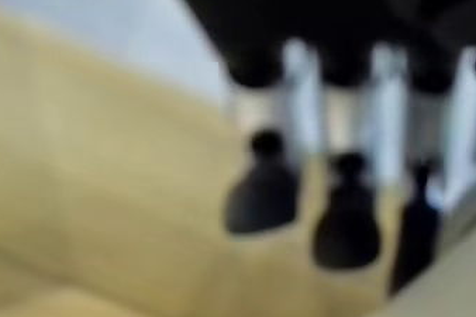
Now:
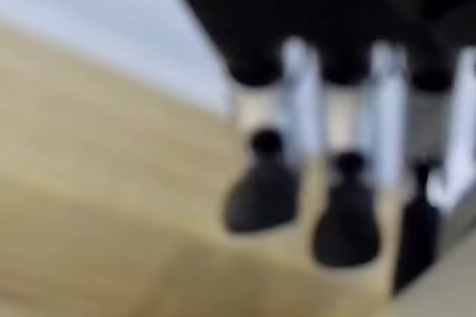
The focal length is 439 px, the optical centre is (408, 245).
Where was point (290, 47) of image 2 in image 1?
on the gripper
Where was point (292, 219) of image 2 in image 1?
on the gripper
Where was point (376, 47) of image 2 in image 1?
on the gripper
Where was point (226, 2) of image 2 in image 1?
on the gripper
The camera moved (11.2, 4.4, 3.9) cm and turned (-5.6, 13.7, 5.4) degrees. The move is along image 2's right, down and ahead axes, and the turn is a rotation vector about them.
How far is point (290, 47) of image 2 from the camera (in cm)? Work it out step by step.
Match in image 1: it moves with the camera, so can't triangulate
Estimated depth ≈ 9.7 cm
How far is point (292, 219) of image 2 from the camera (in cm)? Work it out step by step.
Match in image 1: it moves with the camera, so can't triangulate
Estimated depth ≈ 13.2 cm
